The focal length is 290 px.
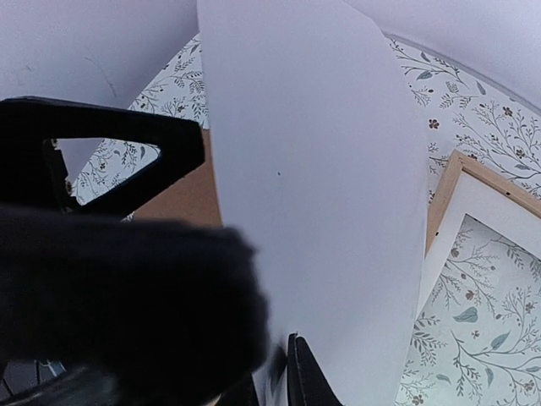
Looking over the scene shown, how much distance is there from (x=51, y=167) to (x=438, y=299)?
0.36m

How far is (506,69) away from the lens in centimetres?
32.3

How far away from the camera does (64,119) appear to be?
77 mm

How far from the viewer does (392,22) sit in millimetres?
410

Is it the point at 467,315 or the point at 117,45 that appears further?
the point at 117,45

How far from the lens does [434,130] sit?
352 millimetres

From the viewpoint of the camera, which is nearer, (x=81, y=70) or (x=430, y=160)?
(x=430, y=160)

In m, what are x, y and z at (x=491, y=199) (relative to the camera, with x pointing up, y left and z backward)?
(0.003, -0.275, -0.289)

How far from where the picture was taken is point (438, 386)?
24.8 centimetres

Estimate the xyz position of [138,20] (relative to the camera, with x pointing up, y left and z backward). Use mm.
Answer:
(368, 273, -465)

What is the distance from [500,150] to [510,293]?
199 mm

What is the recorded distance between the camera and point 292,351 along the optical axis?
8.1cm

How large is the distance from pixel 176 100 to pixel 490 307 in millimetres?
574

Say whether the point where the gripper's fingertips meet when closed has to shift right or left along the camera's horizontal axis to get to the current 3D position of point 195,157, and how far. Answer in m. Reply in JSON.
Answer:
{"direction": "left", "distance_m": 0.029}

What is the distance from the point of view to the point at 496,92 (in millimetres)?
346

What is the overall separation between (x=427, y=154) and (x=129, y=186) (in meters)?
0.36

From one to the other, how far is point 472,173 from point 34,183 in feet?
1.32

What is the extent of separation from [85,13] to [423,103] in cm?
59.1

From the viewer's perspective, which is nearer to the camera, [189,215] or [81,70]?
[189,215]

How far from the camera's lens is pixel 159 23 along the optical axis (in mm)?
507

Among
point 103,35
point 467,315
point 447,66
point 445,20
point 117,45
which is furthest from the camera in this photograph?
point 117,45

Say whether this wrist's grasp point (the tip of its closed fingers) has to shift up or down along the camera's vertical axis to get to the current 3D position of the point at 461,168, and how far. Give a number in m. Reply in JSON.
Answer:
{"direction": "up", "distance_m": 0.093}

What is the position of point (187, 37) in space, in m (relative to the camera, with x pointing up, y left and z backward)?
(0.370, 0.192, -0.562)

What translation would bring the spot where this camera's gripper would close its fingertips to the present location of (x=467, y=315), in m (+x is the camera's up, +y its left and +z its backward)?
(-0.081, -0.228, -0.174)

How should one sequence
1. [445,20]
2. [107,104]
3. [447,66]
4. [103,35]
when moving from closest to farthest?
[445,20]
[447,66]
[103,35]
[107,104]

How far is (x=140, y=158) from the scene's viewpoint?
1.473 ft

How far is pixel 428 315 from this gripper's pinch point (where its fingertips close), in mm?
271
